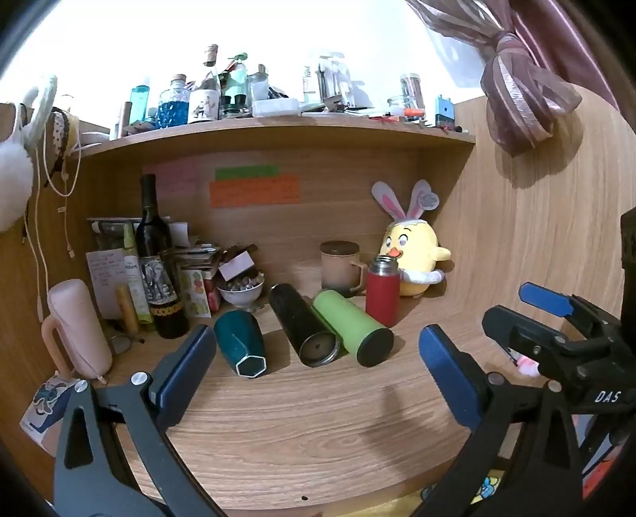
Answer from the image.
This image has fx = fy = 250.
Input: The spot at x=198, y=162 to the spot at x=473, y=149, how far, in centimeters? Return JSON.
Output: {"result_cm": 59.8}
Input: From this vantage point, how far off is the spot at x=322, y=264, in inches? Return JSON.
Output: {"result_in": 21.9}
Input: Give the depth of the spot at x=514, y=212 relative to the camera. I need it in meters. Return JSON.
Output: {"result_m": 0.310}
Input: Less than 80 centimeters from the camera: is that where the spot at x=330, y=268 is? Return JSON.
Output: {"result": true}
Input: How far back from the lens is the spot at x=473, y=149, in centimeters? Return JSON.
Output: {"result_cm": 38.2}
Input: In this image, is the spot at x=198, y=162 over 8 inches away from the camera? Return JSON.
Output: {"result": true}
